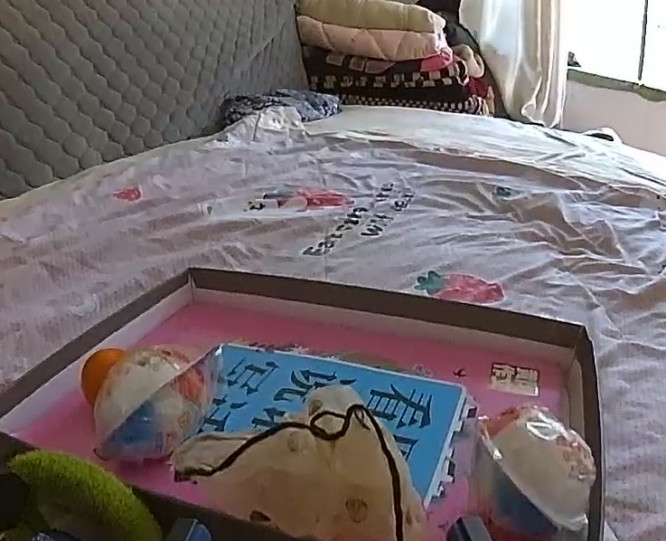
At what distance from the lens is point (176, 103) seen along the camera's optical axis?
1.253 meters

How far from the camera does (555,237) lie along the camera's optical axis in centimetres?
59.9

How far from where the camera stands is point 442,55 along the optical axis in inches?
73.13

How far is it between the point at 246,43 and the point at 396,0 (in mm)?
1391

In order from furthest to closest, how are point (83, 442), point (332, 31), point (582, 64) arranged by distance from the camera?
point (582, 64), point (332, 31), point (83, 442)

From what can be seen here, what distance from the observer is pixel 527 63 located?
2.376 metres

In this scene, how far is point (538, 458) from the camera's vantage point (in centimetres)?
18.8

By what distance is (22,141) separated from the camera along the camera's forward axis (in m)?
0.849

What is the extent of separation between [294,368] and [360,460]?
0.548 feet

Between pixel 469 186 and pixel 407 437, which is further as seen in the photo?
pixel 469 186

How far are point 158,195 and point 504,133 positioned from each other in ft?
3.325

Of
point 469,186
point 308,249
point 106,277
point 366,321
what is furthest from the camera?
point 469,186

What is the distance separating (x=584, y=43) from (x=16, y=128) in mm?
3143

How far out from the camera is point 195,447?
204mm

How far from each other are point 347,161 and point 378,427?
71.8 cm

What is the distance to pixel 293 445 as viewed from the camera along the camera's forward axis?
0.589 ft

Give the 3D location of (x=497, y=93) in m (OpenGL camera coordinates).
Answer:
(0.751, 0.852, -2.435)

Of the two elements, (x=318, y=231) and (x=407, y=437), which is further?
(x=318, y=231)

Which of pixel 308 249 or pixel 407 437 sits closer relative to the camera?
pixel 407 437

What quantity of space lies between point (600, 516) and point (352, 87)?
1915mm

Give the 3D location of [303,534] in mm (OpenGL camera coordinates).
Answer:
(-10, -88, -172)

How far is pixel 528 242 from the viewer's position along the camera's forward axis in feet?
1.941

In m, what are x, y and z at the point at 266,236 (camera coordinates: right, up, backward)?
(-0.068, 0.036, -0.570)
